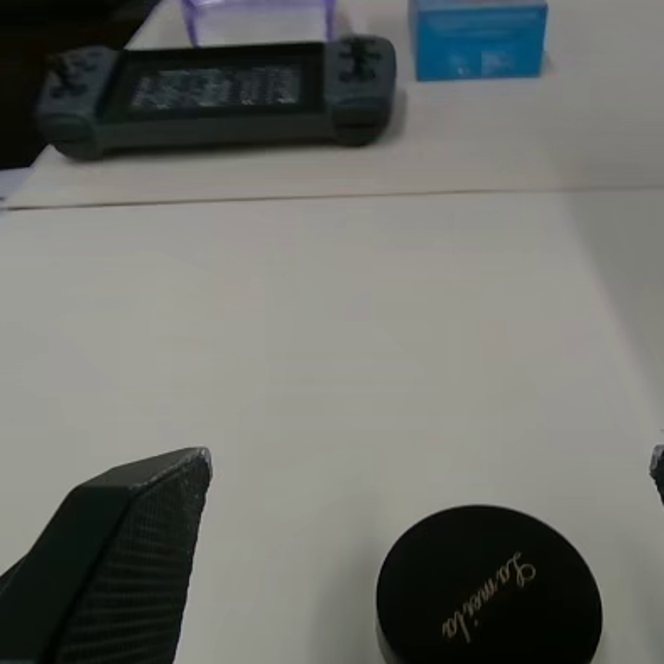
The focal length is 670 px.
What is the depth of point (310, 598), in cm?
18.5
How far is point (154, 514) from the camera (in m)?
0.078
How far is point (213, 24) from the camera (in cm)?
45.4
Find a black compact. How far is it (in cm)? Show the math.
Pixel: (487, 597)
Endpoints: (377, 625), (600, 625)
Size in pixels = 600 - 377 = 223 px
True size ≈ 5.2 cm
Distance = focal length × true size / size in pixels = 670 × 5.2 / 223 = 15.6 cm
